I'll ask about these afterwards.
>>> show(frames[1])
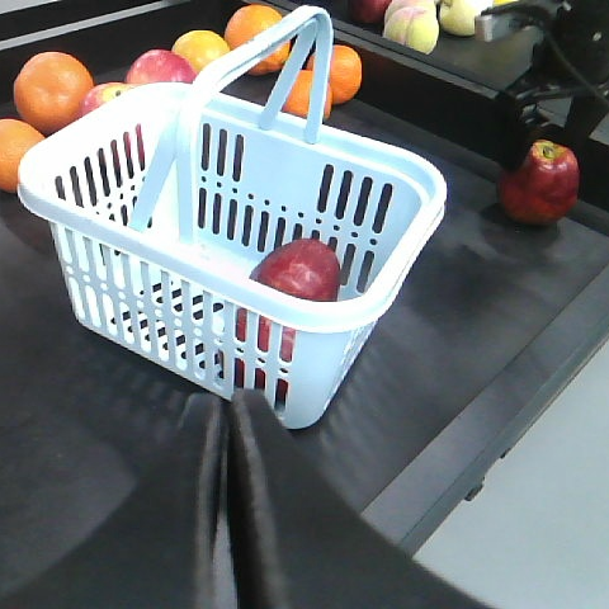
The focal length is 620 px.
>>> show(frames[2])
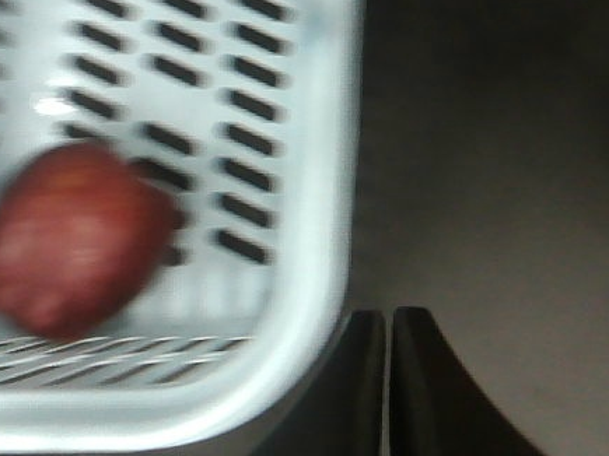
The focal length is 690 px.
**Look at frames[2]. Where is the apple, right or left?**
Left.

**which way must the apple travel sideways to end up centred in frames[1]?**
Left.

